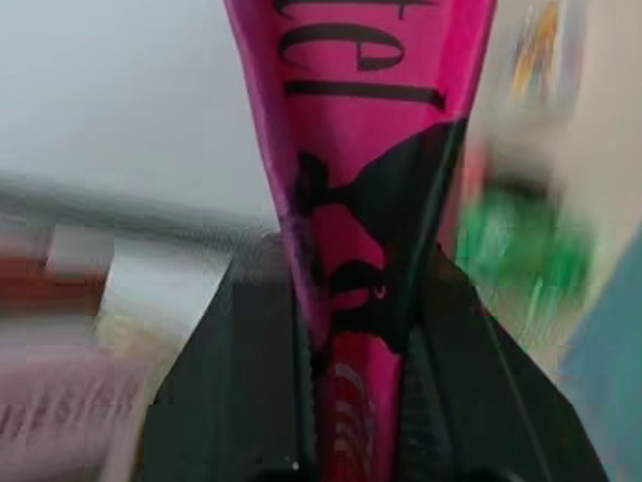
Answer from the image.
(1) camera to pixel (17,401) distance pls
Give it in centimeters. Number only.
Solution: 22
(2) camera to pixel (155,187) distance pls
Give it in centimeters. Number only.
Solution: 77
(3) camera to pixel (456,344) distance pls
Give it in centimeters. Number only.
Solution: 7
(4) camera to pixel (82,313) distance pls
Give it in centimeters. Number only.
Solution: 27
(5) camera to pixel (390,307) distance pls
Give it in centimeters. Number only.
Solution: 7
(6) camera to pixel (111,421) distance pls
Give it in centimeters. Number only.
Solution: 26
